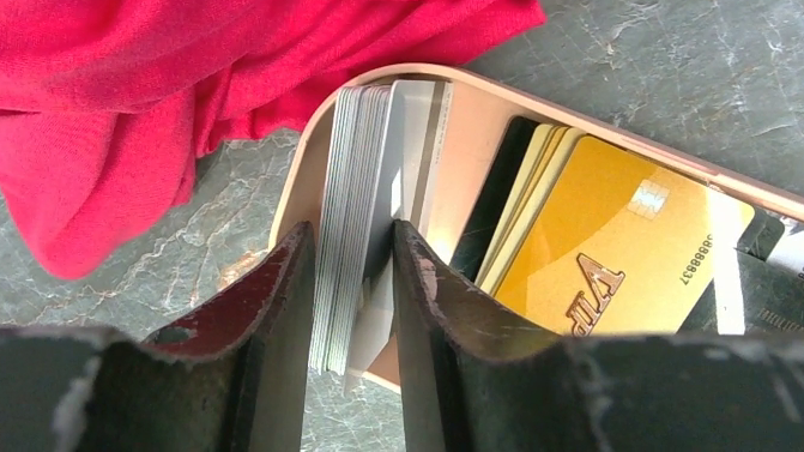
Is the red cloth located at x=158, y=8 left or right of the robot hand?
Left
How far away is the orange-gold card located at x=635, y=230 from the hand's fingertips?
Approx. 88 millimeters
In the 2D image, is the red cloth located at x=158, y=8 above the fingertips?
Yes
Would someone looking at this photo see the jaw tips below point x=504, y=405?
No
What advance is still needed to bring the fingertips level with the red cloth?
Approx. 22 millimeters
